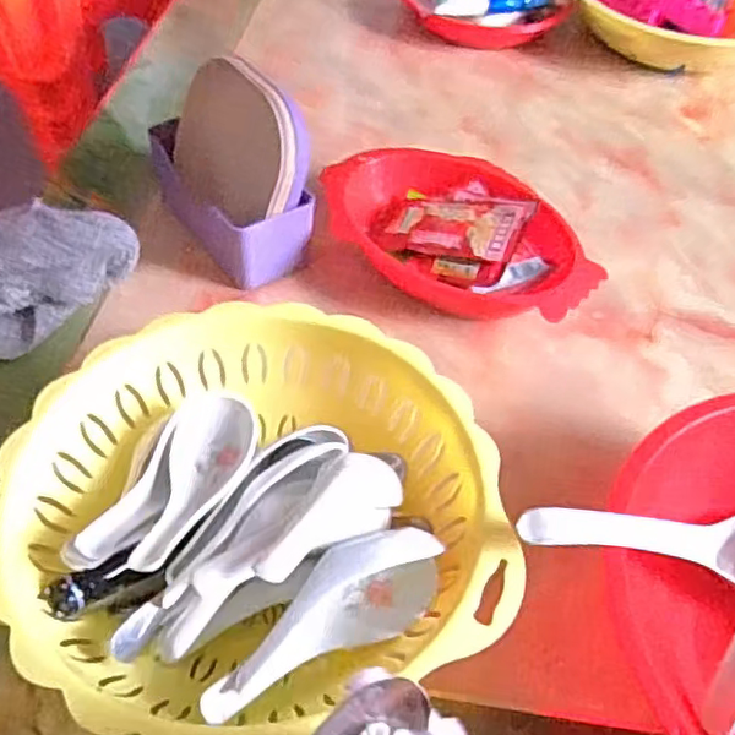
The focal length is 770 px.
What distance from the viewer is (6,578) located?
0.351 metres

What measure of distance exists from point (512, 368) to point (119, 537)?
287 mm

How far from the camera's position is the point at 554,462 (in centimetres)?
47.3

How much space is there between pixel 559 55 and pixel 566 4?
52mm

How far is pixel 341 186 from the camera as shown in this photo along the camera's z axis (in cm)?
57.8

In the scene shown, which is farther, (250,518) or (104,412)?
(104,412)

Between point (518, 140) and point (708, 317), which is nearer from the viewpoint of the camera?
point (708, 317)

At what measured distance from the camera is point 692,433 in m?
0.406

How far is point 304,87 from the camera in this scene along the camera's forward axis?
2.535 feet

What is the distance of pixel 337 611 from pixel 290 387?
0.495ft

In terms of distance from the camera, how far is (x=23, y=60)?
1114mm

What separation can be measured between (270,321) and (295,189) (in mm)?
116

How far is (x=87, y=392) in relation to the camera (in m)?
0.428

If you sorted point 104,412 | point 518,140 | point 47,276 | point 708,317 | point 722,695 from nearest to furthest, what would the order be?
point 722,695, point 104,412, point 47,276, point 708,317, point 518,140

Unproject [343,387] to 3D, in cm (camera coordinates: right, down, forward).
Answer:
(-1.5, 1.3, 47.4)

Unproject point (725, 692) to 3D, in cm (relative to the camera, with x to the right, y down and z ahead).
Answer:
(17.5, 15.9, 37.5)

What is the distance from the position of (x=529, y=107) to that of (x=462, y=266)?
290 millimetres

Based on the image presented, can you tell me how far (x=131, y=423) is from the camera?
0.453 meters

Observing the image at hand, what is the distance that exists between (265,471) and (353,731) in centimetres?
18.2

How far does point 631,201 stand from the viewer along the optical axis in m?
0.662

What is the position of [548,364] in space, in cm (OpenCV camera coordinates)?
(12.7, -0.2, 54.1)

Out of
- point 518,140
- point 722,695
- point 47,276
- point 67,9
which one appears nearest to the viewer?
point 722,695
